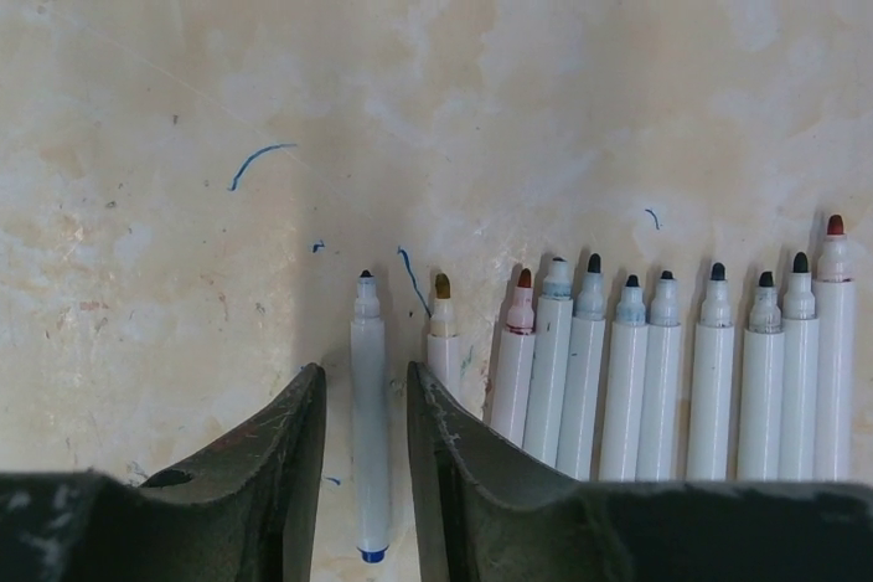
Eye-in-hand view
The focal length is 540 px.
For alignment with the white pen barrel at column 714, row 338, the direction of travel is right.
